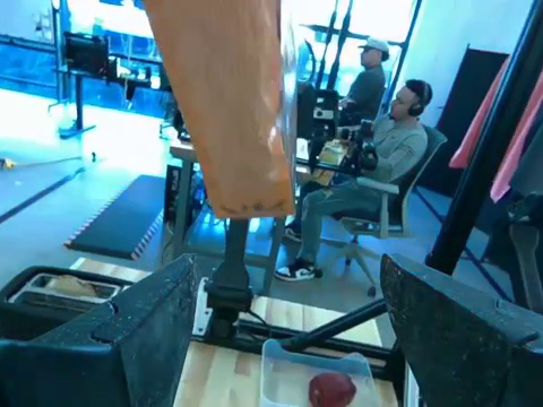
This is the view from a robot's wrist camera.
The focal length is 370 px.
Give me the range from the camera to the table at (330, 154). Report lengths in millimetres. Somewhere near 2147 millimetres.
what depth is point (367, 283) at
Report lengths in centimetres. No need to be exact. It's 260 centimetres away.
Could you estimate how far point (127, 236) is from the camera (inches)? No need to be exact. About 100 inches.
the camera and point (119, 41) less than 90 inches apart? No
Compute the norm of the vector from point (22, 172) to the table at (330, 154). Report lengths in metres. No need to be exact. Around 2.74 metres, point to point.
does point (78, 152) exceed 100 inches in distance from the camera Yes
